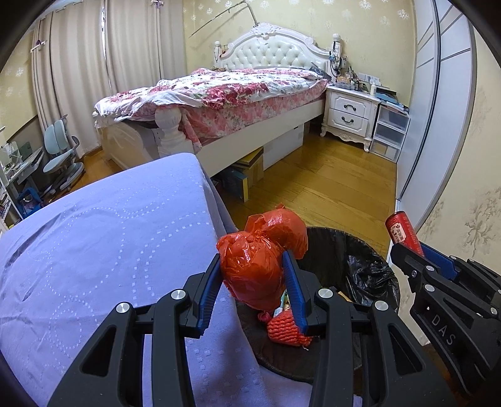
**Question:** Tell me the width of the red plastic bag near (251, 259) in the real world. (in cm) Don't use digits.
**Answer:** three centimetres

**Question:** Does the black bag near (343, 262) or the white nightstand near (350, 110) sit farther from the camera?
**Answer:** the white nightstand

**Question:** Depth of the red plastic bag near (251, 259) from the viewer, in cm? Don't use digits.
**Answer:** ten centimetres

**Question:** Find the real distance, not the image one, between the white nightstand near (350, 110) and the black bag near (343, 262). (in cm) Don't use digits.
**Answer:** one hundred seventy centimetres

